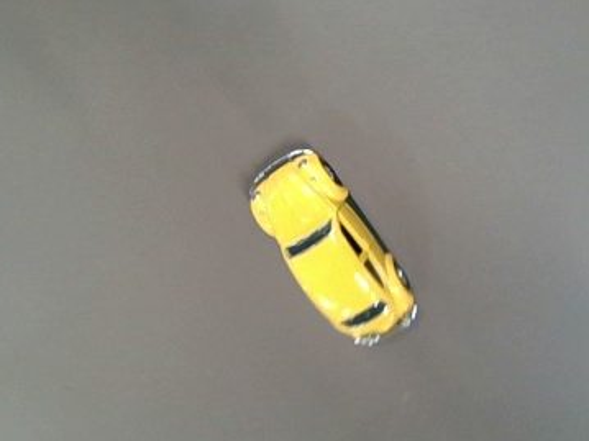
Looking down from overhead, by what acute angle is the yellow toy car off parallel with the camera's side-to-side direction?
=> 53°
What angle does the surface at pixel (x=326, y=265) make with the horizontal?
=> 5°
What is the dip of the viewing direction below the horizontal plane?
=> 69°
